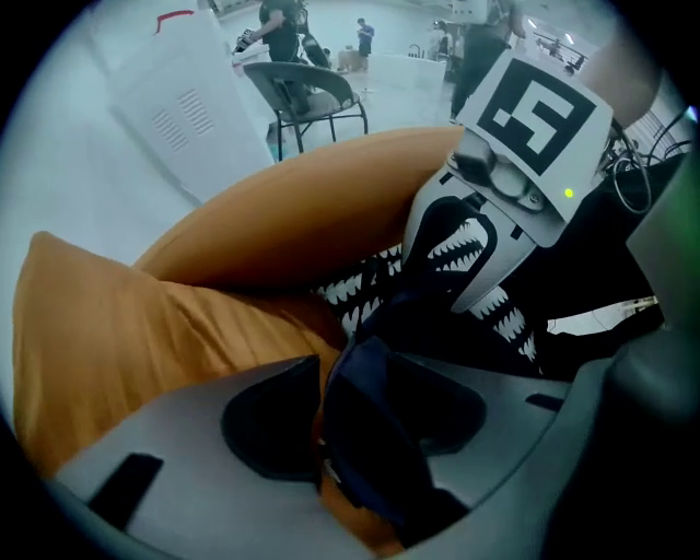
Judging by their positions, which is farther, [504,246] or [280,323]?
[280,323]

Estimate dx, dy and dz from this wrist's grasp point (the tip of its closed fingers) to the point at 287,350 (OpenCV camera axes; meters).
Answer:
(-0.065, 0.011, 0.022)

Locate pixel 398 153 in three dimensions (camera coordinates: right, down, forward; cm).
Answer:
(4.7, -12.5, 14.2)

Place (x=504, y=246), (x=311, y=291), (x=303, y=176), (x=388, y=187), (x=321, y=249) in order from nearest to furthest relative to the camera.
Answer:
(x=504, y=246) → (x=303, y=176) → (x=388, y=187) → (x=321, y=249) → (x=311, y=291)

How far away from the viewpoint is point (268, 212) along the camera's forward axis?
130 mm

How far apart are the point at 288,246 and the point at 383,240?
0.401 feet

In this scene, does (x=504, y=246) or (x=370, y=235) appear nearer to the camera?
(x=504, y=246)

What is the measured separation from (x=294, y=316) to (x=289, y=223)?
0.314 ft

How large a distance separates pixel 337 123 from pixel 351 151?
1.412 m

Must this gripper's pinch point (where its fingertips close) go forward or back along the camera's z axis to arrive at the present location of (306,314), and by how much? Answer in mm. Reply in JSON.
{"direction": "forward", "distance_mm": 79}

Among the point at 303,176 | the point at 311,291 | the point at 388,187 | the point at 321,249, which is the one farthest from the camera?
the point at 311,291

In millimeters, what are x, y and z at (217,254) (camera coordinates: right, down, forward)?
(-123, -21, 126)

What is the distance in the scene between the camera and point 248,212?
4.99 inches

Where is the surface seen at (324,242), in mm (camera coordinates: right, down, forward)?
(-29, -37, 170)

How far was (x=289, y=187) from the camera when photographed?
0.428ft

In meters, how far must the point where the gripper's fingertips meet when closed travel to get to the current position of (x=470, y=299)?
0.095

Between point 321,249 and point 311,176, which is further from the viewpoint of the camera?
point 321,249

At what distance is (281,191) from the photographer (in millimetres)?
130

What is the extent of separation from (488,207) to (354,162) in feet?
0.394

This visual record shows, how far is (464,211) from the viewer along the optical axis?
0.122 metres

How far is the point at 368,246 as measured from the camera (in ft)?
0.704

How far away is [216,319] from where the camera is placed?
0.108 m

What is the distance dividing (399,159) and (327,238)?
11.1 centimetres

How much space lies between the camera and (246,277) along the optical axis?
0.155 meters

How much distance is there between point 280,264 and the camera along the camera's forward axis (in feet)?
0.545

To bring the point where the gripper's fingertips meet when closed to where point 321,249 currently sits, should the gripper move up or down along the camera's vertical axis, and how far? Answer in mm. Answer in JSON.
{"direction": "up", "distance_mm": 83}

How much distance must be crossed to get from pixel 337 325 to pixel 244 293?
12.3cm
